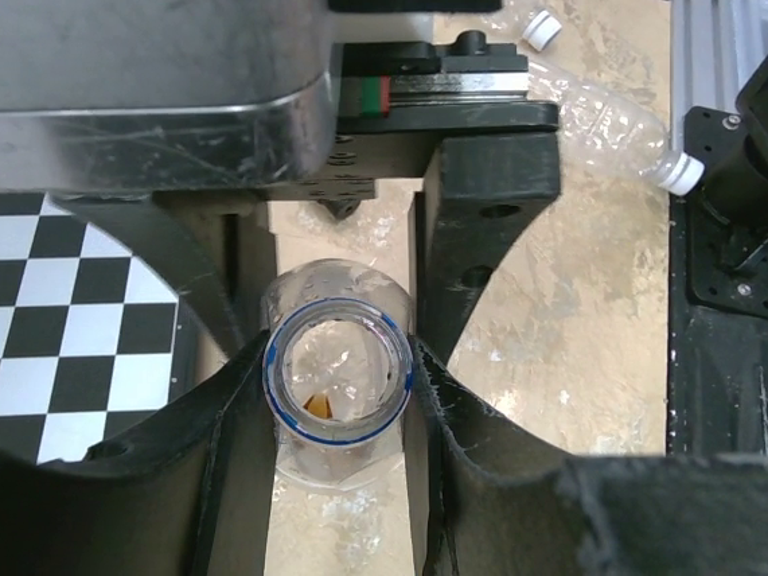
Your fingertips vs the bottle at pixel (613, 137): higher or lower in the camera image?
The fingertips are lower in the camera image.
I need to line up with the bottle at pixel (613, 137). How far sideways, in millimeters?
Approximately 203 millimeters right.
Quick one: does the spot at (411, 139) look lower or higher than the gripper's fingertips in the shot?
In the shot, the spot at (411, 139) appears higher than the gripper's fingertips.
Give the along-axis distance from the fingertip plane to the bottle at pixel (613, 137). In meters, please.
It's 0.263 meters.
